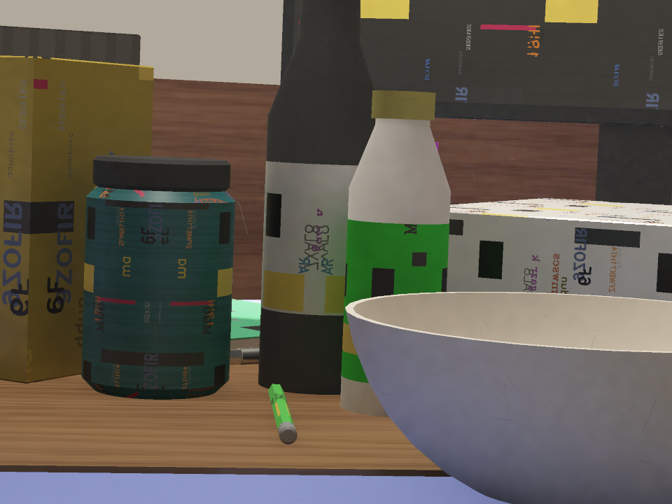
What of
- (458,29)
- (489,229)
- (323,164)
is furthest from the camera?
(458,29)

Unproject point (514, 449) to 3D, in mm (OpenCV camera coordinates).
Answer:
(60, 67, 533)

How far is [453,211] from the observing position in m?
0.843

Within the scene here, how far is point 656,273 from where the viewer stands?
795 mm

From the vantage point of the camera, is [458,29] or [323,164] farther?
[458,29]

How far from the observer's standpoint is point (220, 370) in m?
0.772

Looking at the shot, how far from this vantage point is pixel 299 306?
31.00 inches

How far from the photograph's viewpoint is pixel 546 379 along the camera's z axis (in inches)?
20.22

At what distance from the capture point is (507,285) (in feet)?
2.723

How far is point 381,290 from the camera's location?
732 millimetres

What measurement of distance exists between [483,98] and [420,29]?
7.0cm

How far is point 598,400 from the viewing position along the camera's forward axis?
513 millimetres

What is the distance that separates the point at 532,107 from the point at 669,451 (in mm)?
664

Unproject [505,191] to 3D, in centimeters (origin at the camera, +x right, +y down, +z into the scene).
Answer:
(16.3, -5.8, 151.5)

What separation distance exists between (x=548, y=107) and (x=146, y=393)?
20.08 inches

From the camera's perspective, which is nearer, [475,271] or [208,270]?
[208,270]

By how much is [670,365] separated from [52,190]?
384mm
